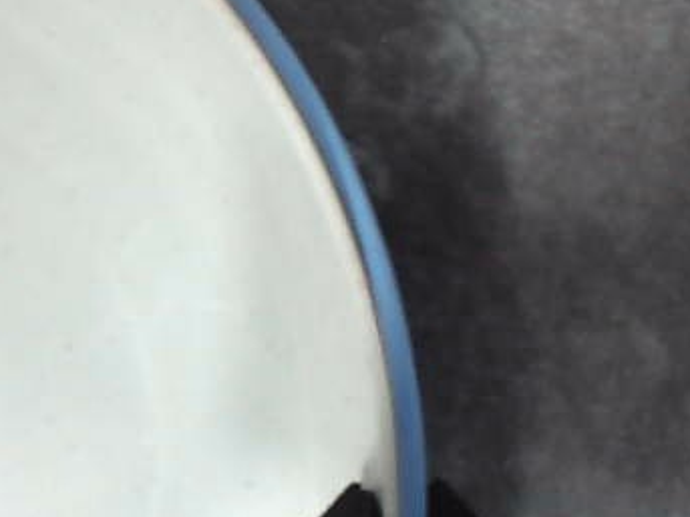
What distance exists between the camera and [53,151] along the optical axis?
0.517ft

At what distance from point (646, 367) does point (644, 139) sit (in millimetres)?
33

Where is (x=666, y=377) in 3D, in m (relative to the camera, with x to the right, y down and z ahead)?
(0.047, 0.017, 0.129)

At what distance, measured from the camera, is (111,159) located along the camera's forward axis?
0.500 feet

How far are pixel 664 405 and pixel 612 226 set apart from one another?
27 millimetres

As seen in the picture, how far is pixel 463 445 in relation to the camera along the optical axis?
5.42 inches

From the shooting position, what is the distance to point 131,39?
14.2cm

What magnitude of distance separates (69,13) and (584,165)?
0.273 ft

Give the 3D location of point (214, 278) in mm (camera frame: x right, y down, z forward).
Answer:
(-21, 3, 147)

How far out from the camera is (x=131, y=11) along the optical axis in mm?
139

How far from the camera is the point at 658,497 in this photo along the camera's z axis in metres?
0.129

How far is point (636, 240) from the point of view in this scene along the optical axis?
0.428 feet

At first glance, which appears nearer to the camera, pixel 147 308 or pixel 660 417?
pixel 660 417

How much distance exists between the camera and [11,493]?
16.0cm

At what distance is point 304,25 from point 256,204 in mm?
31

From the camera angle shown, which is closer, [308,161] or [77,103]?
[308,161]

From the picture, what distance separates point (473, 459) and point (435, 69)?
6.0 centimetres

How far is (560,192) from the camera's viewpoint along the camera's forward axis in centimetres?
13.4

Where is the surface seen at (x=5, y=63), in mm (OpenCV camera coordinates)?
(-57, -33, 157)

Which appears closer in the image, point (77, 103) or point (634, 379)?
point (634, 379)
